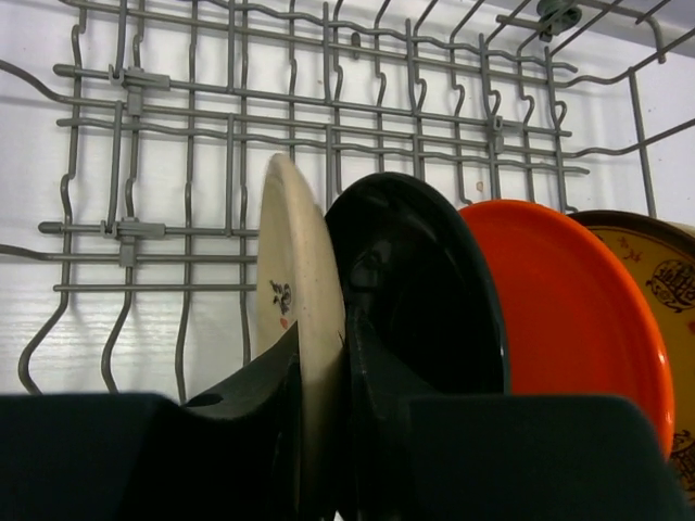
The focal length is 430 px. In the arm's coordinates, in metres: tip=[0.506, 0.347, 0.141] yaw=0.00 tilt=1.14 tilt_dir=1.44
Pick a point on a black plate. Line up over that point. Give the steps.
Black plate: at (414, 270)
Spot straight below the gripper: (293, 339)
Offset right in the image ≈ 0.027 m
Offset up in the image ≈ 0.017 m
Image right, in the arm's axes = (cos(yaw), sin(yaw)) = (cos(0.00), sin(0.00)) = (1.000, 0.000)
Image up, in the arm's axes = (-sin(yaw), cos(yaw)) = (0.000, 1.000)
Move = offset right × image right + offset up × image up = 0.027 × (1.000, 0.000) + 0.017 × (0.000, 1.000) = (0.027, 0.017) m
Goal = tip + move = (0.506, 0.347) + (0.027, 0.017) = (0.533, 0.364) m
Distance to move = √(0.027² + 0.017²) = 0.032 m
Lined up to begin with (within 0.02 m)? 0.032 ≥ 0.02, so no
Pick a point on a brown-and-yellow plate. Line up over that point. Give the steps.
Brown-and-yellow plate: at (655, 250)
Spot straight below the gripper: (293, 339)
Offset right in the image ≈ 0.146 m
Offset up in the image ≈ 0.034 m
Image right, in the arm's axes = (cos(yaw), sin(yaw)) = (cos(0.00), sin(0.00)) = (1.000, 0.000)
Image up, in the arm's axes = (-sin(yaw), cos(yaw)) = (0.000, 1.000)
Move = offset right × image right + offset up × image up = 0.146 × (1.000, 0.000) + 0.034 × (0.000, 1.000) = (0.146, 0.034) m
Goal = tip + move = (0.506, 0.347) + (0.146, 0.034) = (0.652, 0.381) m
Distance to move = √(0.146² + 0.034²) = 0.150 m
Lined up to begin with (within 0.02 m)? 0.150 ≥ 0.02, so no
